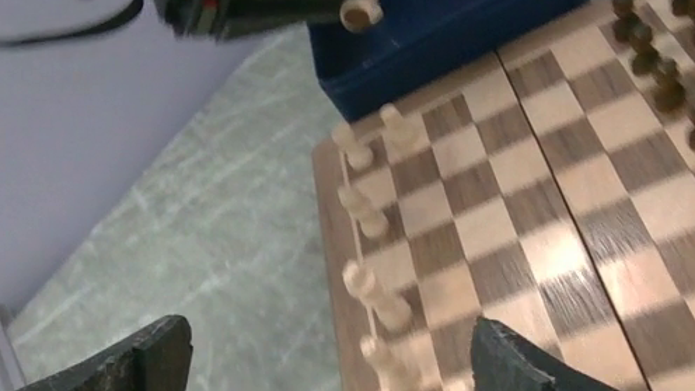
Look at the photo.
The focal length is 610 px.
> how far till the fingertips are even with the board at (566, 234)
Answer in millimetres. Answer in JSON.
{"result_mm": 126}
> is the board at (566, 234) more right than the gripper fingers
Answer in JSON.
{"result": true}
